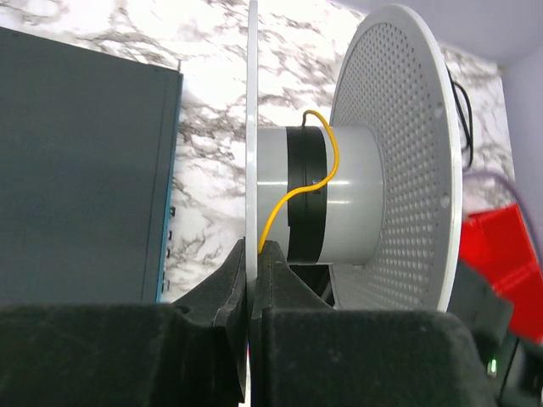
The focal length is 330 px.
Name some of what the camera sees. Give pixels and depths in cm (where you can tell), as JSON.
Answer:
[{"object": "grey hub", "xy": [339, 196], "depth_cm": 16.2}, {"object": "thin yellow wire", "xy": [297, 190]}]

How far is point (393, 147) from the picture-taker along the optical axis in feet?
0.49

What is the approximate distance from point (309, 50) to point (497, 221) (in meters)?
0.49

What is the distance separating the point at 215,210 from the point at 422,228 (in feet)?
1.23

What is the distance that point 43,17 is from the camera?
1.423 ft

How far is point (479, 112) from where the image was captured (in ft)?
2.51

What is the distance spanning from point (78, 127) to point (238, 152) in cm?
21.3

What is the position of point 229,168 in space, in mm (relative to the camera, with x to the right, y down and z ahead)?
(-66, -58, 496)

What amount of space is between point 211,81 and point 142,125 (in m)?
0.15

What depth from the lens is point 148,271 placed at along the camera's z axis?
15.20 inches

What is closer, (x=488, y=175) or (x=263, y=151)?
(x=263, y=151)

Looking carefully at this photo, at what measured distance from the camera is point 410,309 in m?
0.13

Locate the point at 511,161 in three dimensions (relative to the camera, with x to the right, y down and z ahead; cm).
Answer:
(56.1, -10.9, 77.6)

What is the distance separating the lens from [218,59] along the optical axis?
1.715 ft

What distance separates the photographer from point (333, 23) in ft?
2.09

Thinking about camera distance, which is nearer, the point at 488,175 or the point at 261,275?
the point at 261,275

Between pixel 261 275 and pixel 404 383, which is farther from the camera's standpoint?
pixel 261 275

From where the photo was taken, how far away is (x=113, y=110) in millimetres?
404
